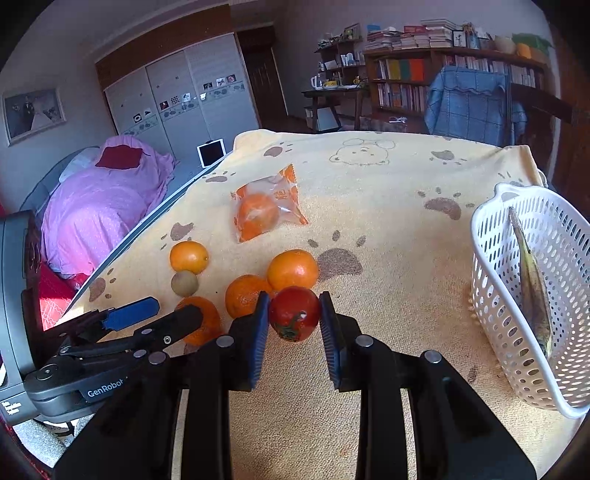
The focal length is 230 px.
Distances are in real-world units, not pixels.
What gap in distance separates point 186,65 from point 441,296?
4.066 m

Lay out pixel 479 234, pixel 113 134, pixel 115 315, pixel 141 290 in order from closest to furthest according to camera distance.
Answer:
1. pixel 479 234
2. pixel 115 315
3. pixel 141 290
4. pixel 113 134

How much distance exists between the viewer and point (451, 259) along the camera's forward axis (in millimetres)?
172

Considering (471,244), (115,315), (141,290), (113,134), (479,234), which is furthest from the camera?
(113,134)

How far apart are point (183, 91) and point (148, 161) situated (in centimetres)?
198.0

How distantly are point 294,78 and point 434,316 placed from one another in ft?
15.966

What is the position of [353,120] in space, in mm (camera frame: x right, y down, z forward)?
(765, -1537, 2517)

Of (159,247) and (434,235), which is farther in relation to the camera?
(159,247)

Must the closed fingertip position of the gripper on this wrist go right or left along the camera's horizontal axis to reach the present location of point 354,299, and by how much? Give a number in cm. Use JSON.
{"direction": "right", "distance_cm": 4.9}

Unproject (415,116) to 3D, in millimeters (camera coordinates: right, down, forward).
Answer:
(951, -972, 1370)

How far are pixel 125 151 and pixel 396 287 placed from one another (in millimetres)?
2350

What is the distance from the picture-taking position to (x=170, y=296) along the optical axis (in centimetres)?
22.0

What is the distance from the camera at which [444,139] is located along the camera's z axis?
0.336 meters

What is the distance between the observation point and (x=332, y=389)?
0.416 feet

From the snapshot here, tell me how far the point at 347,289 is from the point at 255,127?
384.2 centimetres

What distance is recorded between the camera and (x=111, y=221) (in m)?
0.918

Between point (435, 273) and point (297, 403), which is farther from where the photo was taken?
point (435, 273)

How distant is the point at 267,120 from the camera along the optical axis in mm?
4298

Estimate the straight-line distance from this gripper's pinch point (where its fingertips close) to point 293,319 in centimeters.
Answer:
2.1

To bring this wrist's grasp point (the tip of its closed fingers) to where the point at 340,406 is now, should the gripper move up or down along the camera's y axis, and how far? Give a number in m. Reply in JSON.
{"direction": "down", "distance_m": 0.069}

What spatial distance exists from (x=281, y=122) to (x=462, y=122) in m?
4.139

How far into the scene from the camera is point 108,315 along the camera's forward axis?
0.462 feet

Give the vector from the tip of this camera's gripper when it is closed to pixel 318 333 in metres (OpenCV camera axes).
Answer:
(0.018, 0.032, 0.032)

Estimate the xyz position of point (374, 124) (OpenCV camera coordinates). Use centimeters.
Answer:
(60.8, -88.1, 145.7)

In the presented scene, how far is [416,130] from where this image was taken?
3.945 ft

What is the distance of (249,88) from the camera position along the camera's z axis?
3.009 m
